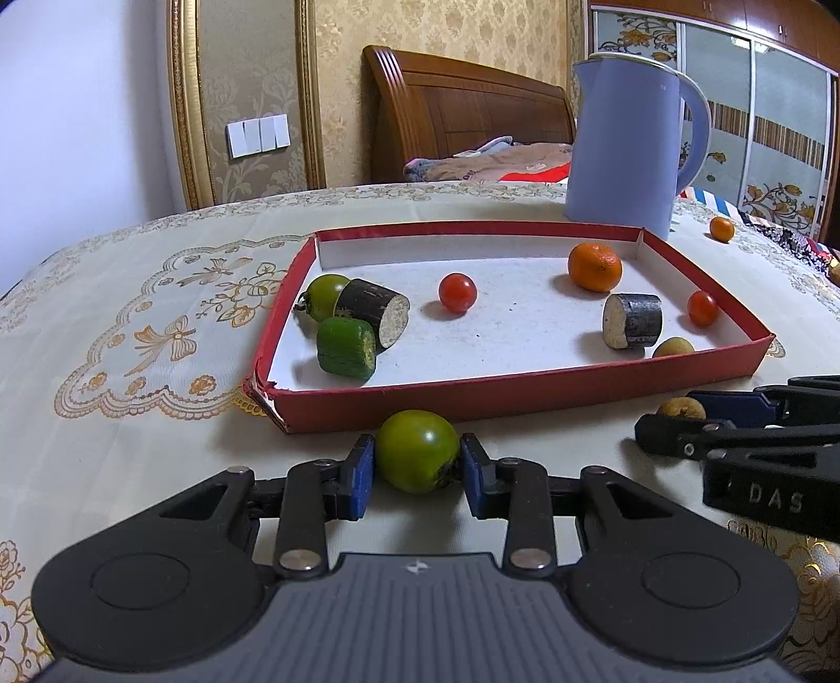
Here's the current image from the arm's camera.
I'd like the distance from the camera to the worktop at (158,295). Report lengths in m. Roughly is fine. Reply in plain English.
In camera coordinates, the worktop at (158,295) has a depth of 0.31 metres.
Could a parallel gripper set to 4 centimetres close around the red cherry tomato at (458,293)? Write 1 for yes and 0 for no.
1
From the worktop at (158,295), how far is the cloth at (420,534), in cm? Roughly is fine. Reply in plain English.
A string stretched from the worktop at (158,295) to the cloth at (420,534) would measure 33 centimetres.
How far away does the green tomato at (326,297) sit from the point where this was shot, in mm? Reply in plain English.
The camera sees the green tomato at (326,297) at a depth of 236 millimetres.
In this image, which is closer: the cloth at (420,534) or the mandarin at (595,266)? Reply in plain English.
Between the cloth at (420,534) and the mandarin at (595,266), the one that comes first in depth is the cloth.
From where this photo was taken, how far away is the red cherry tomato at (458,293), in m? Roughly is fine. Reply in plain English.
Relative to the camera, the red cherry tomato at (458,293) sits at a depth of 0.26 metres.
